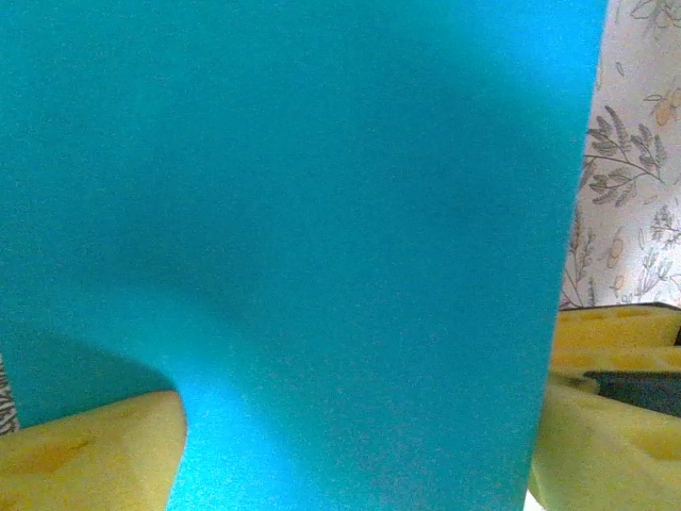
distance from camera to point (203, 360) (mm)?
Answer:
81 millimetres.
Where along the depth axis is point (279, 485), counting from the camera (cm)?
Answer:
9 centimetres.
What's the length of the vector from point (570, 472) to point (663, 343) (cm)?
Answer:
8 centimetres.
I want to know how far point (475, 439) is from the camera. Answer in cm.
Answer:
8 centimetres.
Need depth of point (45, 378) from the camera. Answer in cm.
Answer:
8 centimetres.
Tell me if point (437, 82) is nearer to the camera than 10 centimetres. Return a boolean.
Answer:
True
